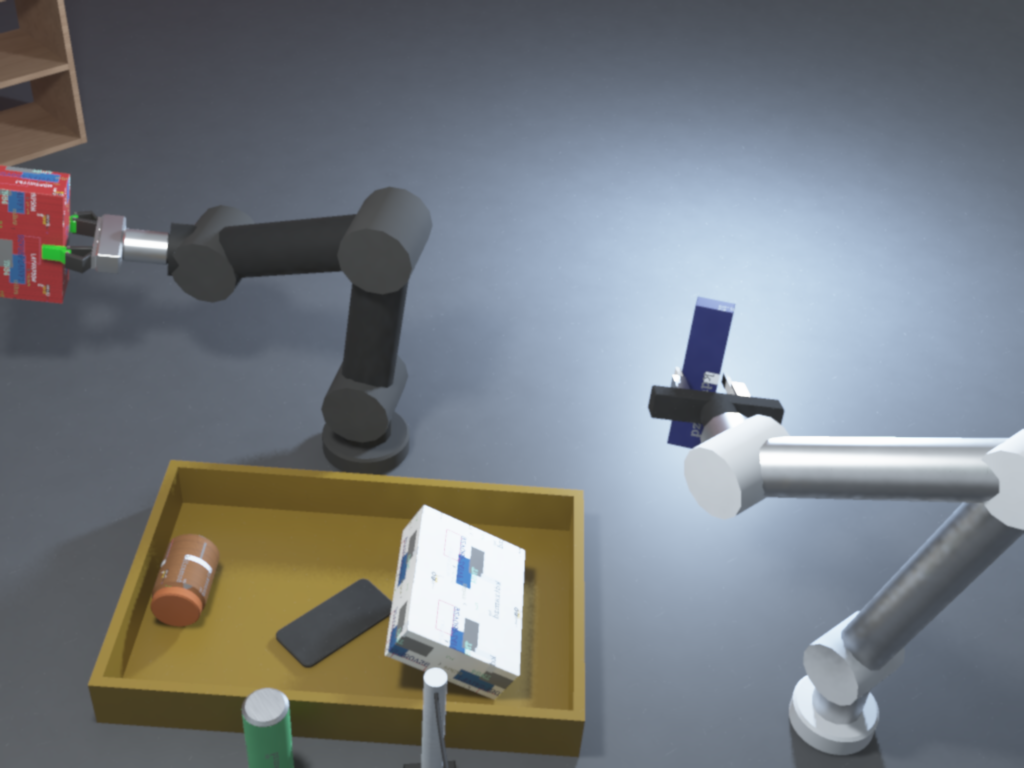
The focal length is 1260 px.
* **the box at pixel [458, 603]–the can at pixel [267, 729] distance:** 0.30 m
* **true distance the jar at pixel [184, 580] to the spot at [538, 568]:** 0.49 m
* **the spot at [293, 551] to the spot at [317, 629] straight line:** 0.16 m
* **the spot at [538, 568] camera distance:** 1.81 m
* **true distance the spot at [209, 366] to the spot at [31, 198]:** 0.45 m
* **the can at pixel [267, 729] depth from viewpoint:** 1.43 m
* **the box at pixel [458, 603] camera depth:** 1.62 m
